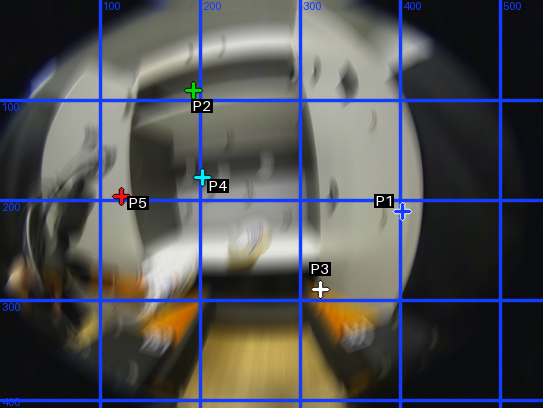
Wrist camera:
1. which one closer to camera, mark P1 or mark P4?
mark P1
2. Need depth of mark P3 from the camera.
34.3 centimeters
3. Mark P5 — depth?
33.5 centimeters
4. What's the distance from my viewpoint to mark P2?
51.3 centimeters
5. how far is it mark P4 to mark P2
40.3 centimeters
